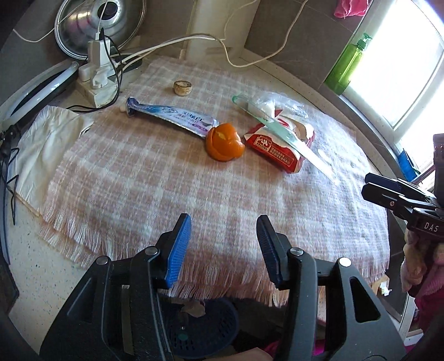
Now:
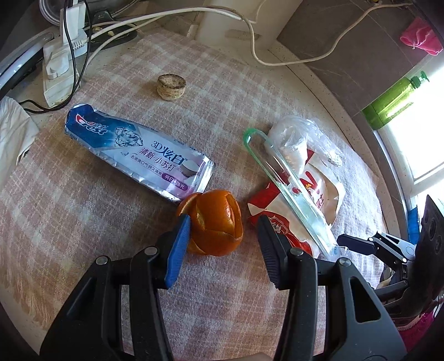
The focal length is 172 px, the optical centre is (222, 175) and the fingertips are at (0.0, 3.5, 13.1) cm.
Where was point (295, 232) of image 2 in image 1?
[277, 142]
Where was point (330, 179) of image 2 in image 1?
[297, 120]
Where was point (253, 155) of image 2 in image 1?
[241, 108]
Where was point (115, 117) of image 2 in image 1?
[154, 104]
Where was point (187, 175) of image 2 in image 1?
[205, 125]
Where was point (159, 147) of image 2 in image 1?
[187, 113]
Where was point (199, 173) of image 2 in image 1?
[212, 124]
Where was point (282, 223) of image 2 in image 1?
[266, 138]
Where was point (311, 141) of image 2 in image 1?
[279, 103]
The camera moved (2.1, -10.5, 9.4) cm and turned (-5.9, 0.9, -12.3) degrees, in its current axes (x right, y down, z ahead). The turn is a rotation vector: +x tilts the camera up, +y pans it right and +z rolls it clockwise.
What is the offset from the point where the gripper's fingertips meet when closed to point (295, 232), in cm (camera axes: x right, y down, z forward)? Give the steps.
Match in image 1: (277, 142)
Lens distortion: too large to triangulate
Depth ≈ 13.8 cm
Right of the camera ≈ 6.5 cm
Down from the camera ≈ 5.0 cm
From the fingertips = (right, down, depth) - fingertips = (6.5, 5.0, 13.8) - (0.0, 3.5, 13.1) = (6.5, 1.5, 0.7) cm
If I closed now, would that point be between the fingertips? no
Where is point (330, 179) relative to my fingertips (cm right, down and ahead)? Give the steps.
Match in image 1: (297, 120)
Lens distortion: too large to triangulate
Depth ≈ 18.5 cm
Right of the camera ≈ 13.5 cm
Down from the camera ≈ 0.4 cm
From the fingertips = (right, down, depth) - fingertips = (13.5, 0.4, 18.5) - (0.0, 3.5, 13.1) = (13.5, -3.1, 5.4) cm
If I closed now, would that point be between the fingertips? no
